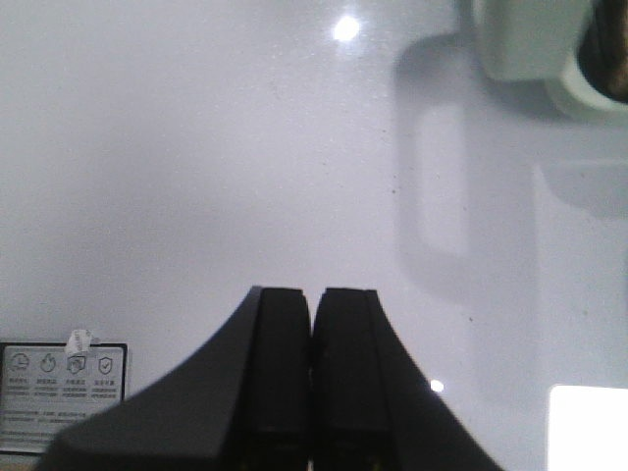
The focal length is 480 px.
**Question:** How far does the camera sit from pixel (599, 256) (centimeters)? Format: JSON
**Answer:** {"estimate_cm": 28.2}

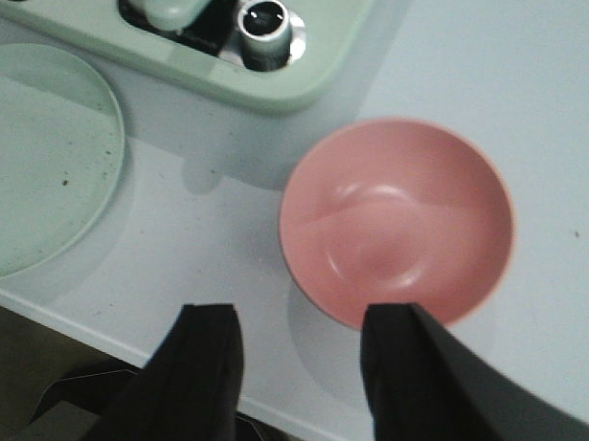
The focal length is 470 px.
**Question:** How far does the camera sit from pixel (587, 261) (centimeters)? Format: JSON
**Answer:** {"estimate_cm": 31.8}

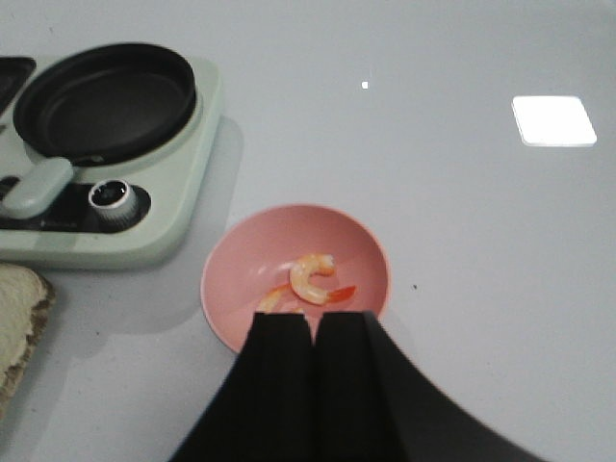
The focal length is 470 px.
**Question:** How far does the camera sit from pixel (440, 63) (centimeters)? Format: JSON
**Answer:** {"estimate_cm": 57.0}

